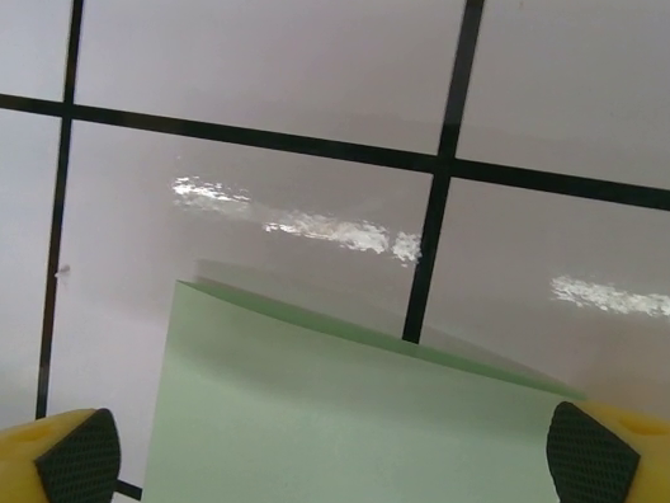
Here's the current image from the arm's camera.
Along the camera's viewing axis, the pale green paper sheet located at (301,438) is 4.8 inches out.
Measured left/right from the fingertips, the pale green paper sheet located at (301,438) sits 0.3 inches left.
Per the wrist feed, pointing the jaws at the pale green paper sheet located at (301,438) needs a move down.
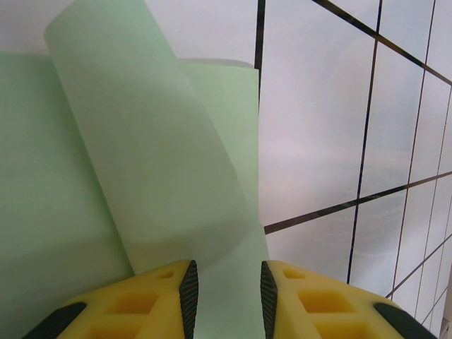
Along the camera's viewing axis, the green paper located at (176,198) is 3.7 inches out.
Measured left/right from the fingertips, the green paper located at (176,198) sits 0.7 inches left.
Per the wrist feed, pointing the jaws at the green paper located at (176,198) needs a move up.
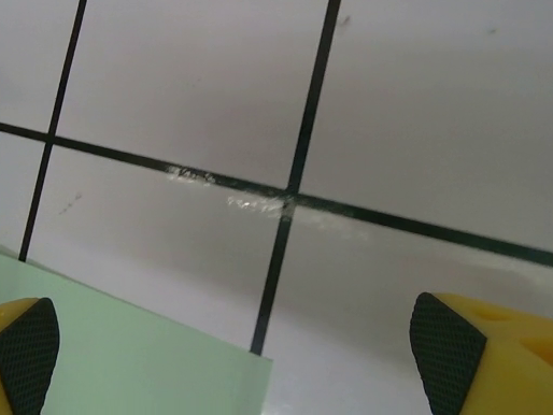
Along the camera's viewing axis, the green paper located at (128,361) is 5.8 inches out.
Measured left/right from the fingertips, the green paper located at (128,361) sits 1.4 inches left.
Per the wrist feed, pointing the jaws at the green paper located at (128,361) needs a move down.
